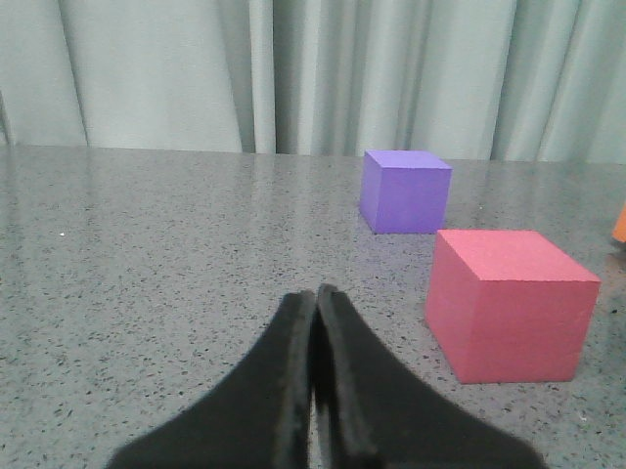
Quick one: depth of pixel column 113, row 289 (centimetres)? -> approximately 30.5 centimetres
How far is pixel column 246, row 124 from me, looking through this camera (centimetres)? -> approximately 65.9 centimetres
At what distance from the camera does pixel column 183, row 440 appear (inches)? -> approximately 2.4 inches
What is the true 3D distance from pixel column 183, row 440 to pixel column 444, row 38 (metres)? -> approximately 0.663 metres
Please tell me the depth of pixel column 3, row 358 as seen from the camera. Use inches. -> approximately 9.4 inches
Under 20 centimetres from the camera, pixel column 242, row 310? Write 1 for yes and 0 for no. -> 0
